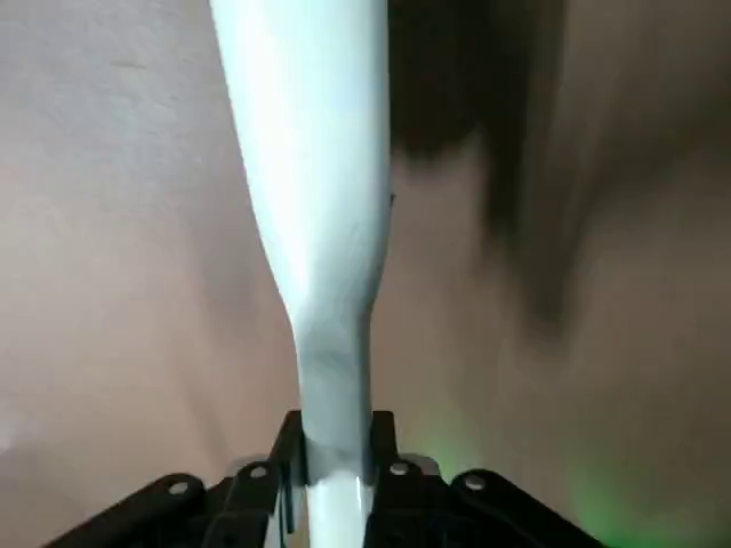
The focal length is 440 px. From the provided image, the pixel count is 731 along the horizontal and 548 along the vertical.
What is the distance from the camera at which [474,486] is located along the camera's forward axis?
0.100 metres

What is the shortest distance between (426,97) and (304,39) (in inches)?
3.55

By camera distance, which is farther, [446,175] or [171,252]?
[171,252]

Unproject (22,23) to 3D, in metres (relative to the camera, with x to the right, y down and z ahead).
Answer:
(-0.136, -0.100, 0.175)

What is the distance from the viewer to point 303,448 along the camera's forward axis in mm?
138

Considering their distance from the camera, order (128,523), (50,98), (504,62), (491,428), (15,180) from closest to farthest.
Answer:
1. (128,523)
2. (504,62)
3. (50,98)
4. (15,180)
5. (491,428)

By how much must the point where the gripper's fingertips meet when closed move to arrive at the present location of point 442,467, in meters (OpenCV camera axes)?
(0.065, 0.088, 0.172)

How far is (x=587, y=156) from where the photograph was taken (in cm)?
18.3

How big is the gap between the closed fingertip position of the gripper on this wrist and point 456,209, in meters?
0.110

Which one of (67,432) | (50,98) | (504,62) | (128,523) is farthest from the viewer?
(67,432)

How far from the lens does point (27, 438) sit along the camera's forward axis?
0.363 m

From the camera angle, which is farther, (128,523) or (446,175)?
(446,175)

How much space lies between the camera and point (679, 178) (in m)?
0.184

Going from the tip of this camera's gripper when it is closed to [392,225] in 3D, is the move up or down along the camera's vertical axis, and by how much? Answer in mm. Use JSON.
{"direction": "up", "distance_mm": 79}

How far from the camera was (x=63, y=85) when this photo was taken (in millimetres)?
188

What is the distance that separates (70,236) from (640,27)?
0.908 ft

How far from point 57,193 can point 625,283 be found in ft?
0.941

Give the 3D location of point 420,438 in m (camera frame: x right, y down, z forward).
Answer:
(0.038, 0.114, 0.309)

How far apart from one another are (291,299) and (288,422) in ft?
0.140

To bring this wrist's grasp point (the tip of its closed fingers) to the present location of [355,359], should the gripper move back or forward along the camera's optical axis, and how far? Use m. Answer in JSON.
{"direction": "back", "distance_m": 0.028}

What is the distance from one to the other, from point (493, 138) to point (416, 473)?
13.6 centimetres

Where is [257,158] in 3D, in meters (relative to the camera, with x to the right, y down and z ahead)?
(-0.028, -0.031, 0.115)

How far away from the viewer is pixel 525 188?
0.638 ft

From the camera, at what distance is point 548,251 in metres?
0.212

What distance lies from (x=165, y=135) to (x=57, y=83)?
4.7 cm

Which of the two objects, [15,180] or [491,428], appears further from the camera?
[491,428]

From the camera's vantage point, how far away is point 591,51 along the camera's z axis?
160mm
